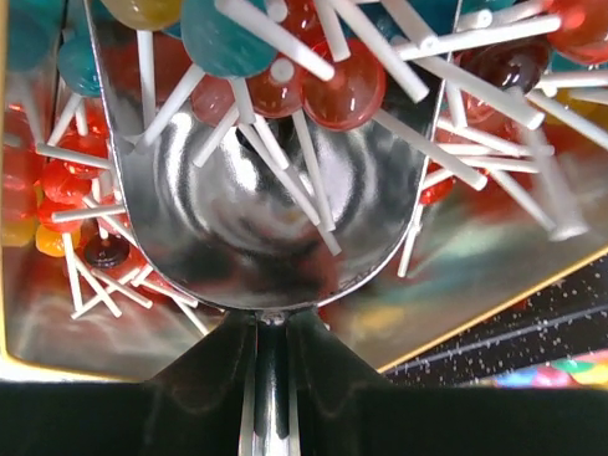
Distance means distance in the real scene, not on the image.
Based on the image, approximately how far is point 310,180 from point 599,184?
8.6 centimetres

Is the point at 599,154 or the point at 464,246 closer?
the point at 599,154

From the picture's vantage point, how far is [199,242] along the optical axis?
0.11 m

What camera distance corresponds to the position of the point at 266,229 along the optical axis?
115 millimetres

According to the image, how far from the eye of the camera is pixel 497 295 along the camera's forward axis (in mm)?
155

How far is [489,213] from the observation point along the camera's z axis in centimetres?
16.8

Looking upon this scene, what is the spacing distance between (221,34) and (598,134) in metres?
0.10

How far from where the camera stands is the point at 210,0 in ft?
0.26

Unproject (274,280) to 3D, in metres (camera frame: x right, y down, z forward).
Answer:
(-0.007, 0.012, 0.114)

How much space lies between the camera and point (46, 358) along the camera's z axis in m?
0.16

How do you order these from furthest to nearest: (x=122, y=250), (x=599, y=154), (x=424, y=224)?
1. (x=424, y=224)
2. (x=122, y=250)
3. (x=599, y=154)

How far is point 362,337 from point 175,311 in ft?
0.25

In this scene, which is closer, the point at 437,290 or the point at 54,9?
the point at 54,9

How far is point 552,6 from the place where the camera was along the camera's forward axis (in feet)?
0.30

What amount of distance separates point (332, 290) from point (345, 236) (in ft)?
0.04

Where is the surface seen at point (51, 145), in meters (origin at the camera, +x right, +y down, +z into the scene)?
(-0.066, -0.022, 0.125)

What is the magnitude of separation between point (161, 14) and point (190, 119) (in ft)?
0.07

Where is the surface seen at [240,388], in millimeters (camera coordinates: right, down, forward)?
(-10, 25, 75)

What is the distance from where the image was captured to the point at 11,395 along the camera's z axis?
0.107 feet

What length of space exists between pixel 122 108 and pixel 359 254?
59mm

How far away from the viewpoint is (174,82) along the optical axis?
94 millimetres

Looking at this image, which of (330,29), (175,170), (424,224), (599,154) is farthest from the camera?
(424,224)

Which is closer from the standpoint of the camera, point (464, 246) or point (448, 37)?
point (448, 37)
